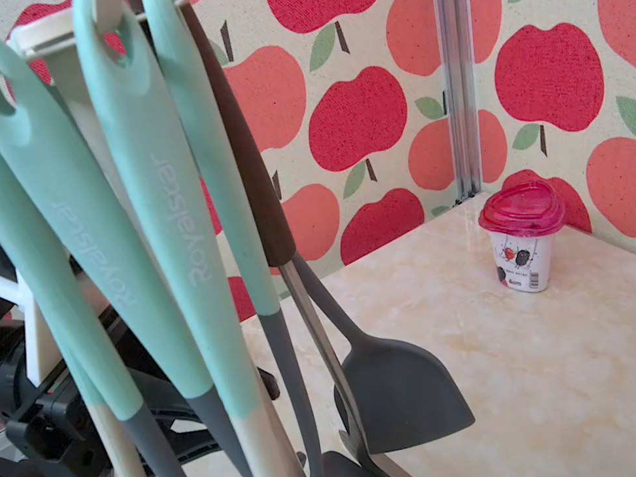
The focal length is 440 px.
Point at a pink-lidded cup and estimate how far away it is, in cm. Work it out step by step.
Position in the image: (520, 233)
Endpoints: (512, 186), (546, 288)
Apparent size = √((546 - 512)² + (288 - 186)²) = 108 px
True size ≈ 12.8 cm
Depth = focal length × true size / apparent size = 440 × 12.8 / 108 = 52.1 cm
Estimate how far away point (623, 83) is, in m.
0.527
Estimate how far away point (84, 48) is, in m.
0.098
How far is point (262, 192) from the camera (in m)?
0.179
